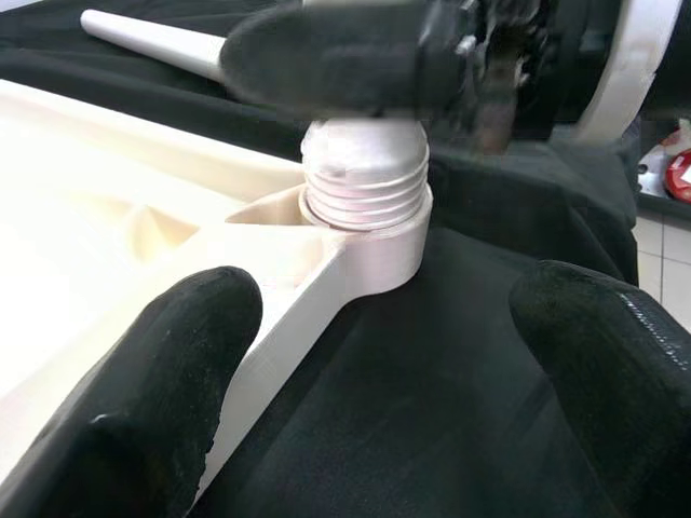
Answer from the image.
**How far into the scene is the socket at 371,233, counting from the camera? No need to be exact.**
about 7in

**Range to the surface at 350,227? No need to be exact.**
about 7in

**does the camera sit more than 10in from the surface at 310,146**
no

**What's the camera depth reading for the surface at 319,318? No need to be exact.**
about 6in

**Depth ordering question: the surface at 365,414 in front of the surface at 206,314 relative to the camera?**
no

